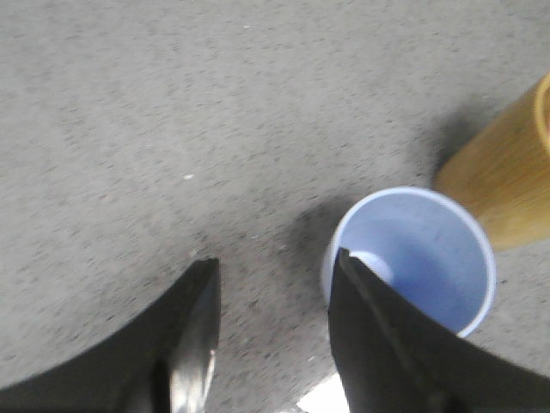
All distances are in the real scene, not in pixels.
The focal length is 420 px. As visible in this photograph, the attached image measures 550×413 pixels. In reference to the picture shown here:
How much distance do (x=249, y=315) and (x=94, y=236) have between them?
12.4cm

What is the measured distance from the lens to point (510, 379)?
0.207 ft

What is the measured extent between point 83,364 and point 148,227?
247 mm

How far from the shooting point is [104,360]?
0.226 ft

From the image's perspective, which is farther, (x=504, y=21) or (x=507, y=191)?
(x=504, y=21)

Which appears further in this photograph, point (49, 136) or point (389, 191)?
point (49, 136)

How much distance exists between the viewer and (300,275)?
0.991ft

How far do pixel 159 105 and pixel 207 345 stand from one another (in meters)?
0.274

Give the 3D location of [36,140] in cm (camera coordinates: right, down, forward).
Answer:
(-18.2, -3.6, 32.4)

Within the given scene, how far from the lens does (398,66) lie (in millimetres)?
365

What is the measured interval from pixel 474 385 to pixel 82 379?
0.058 metres

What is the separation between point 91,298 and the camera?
289mm

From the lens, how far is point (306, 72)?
35.8 centimetres

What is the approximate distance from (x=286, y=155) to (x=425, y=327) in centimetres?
25.9

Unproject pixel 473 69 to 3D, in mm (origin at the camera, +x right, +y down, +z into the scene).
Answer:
(172, -102, 369)

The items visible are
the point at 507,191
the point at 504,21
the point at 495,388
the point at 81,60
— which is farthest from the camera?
the point at 504,21

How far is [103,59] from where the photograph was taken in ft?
1.150

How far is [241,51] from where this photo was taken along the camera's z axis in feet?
1.186

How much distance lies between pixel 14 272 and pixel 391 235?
0.836ft

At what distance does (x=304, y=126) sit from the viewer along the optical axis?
341 millimetres

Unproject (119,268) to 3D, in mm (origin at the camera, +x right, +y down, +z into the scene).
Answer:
(-110, 57, 297)

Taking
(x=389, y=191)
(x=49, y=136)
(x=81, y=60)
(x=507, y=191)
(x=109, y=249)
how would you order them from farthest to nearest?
(x=81, y=60) → (x=49, y=136) → (x=109, y=249) → (x=507, y=191) → (x=389, y=191)
